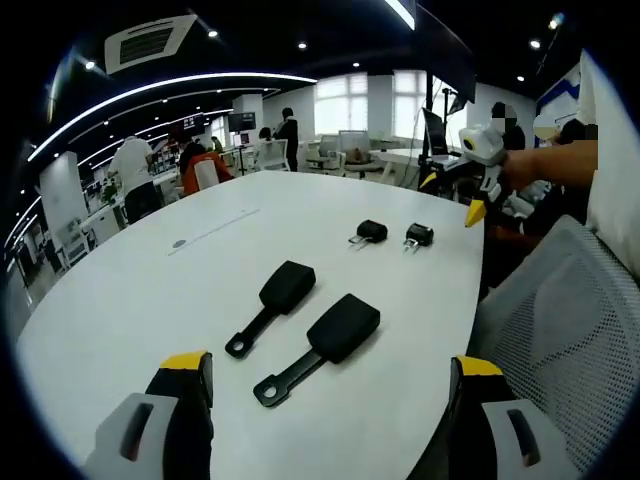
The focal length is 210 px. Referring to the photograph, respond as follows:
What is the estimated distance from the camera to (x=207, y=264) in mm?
329

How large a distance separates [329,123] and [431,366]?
532.3 cm

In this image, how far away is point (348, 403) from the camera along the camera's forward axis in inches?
6.07

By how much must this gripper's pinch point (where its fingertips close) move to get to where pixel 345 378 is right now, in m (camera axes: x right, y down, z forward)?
(0.012, 0.059, 0.061)

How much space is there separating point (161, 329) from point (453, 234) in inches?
21.57

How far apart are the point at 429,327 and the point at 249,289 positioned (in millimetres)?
241

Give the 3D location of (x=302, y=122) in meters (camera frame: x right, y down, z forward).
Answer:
(-0.690, -3.457, 4.717)

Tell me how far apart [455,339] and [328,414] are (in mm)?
162

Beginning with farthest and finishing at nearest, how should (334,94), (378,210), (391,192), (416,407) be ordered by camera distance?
(334,94), (391,192), (378,210), (416,407)

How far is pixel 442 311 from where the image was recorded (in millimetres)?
237

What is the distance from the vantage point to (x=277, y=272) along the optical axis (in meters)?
0.274

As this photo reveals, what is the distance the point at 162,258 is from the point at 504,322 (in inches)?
23.58

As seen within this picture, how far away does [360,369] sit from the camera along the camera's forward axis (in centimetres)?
18.4

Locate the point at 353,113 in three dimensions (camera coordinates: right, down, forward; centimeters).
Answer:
(54.9, -317.5, 396.3)

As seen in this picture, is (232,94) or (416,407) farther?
(232,94)

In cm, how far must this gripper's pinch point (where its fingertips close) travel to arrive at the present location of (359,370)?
9.1

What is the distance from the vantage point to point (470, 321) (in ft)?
0.714

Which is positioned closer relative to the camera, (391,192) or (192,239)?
(192,239)

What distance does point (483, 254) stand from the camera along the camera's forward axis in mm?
343

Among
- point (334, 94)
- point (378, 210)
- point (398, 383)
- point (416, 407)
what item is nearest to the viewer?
point (416, 407)

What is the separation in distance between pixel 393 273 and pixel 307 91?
5749 millimetres

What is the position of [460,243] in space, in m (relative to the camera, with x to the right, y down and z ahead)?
(0.265, -0.023, 0.368)

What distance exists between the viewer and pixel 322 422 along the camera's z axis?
13.9 cm

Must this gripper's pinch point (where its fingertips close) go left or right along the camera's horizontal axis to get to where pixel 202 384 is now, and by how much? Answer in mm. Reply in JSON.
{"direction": "left", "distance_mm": 57}

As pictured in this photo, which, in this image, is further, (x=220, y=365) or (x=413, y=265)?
(x=413, y=265)

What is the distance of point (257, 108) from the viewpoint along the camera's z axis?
4.767 metres

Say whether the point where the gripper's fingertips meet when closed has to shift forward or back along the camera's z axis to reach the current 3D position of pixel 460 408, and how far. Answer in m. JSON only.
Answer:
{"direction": "back", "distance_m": 0.064}
